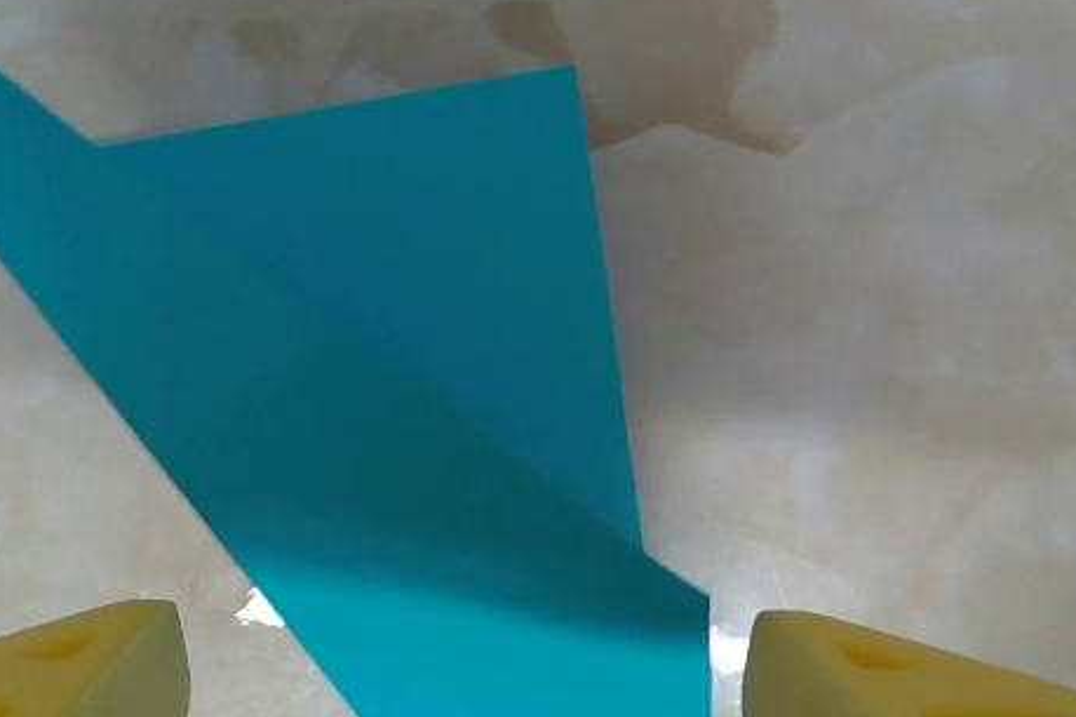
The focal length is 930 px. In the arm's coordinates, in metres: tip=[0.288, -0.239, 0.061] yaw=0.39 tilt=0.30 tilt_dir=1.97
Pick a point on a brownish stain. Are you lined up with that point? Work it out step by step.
Brownish stain: pixel (675, 24)
Where the gripper would land: (467, 489)
Offset right in the picture ≈ 0.028 m
Offset up in the picture ≈ 0.068 m
Picture right, in the arm's axes = (cos(yaw), sin(yaw)) = (cos(0.39), sin(0.39)) = (0.925, 0.380)
Picture up, in the arm's axes = (-sin(yaw), cos(yaw)) = (-0.380, 0.925)
Move = offset right · picture right + offset up · picture up = 0.028 · (0.925, 0.380) + 0.068 · (-0.380, 0.925) = (0.000, 0.074) m
New position = tip + move = (0.288, -0.239) + (0.000, 0.074) = (0.288, -0.165) m
Length of the move = √(0.000² + 0.074²) = 0.074 m
Lined up (within 0.02 m)? 0.074 ≥ 0.02, so no
